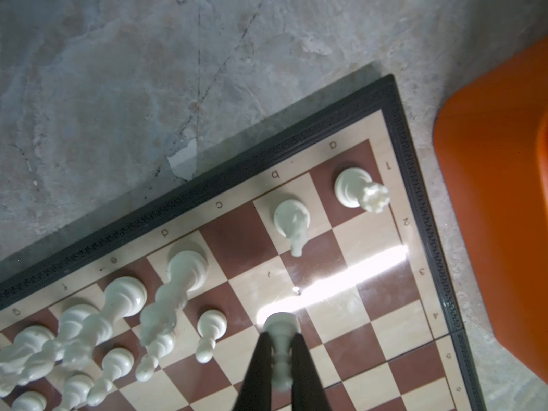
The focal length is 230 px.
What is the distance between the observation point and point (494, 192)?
10.0 cm

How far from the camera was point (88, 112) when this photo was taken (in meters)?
0.117

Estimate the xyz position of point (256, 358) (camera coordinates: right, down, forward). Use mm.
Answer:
(-6, 48, 77)

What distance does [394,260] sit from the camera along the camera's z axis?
0.412 ft

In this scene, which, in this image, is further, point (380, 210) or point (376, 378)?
point (376, 378)

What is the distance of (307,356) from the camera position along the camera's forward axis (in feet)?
0.254

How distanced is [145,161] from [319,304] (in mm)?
120

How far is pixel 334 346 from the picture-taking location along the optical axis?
5.41 inches

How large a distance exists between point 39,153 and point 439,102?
8.15 inches

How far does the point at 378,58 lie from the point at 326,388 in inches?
7.15

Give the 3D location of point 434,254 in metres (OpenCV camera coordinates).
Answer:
(0.089, 0.026, 0.125)

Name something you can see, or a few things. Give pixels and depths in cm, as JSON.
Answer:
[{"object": "white pawn", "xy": [280, 322], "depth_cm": 9.5}, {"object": "white pawns", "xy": [210, 331], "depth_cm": 12.2}]

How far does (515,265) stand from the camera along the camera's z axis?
10.7cm

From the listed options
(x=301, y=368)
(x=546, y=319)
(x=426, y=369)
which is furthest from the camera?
(x=426, y=369)

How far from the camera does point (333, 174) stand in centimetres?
11.4

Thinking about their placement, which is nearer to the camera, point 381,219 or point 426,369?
point 381,219

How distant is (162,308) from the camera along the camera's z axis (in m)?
0.086
